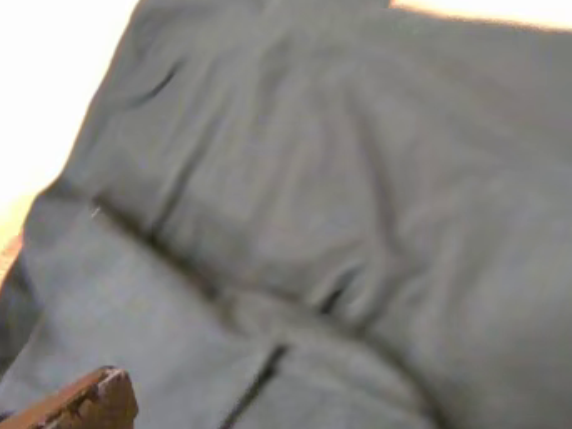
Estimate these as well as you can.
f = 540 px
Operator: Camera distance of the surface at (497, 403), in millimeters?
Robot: 233 millimeters.
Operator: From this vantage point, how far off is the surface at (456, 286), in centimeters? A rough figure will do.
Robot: 25 centimeters.
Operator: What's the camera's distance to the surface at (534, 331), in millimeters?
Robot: 230 millimeters.
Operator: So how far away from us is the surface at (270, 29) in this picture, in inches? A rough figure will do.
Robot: 14 inches.
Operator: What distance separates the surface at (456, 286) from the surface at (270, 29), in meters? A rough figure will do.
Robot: 0.20 meters.
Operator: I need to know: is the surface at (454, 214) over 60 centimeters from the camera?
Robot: Nope.
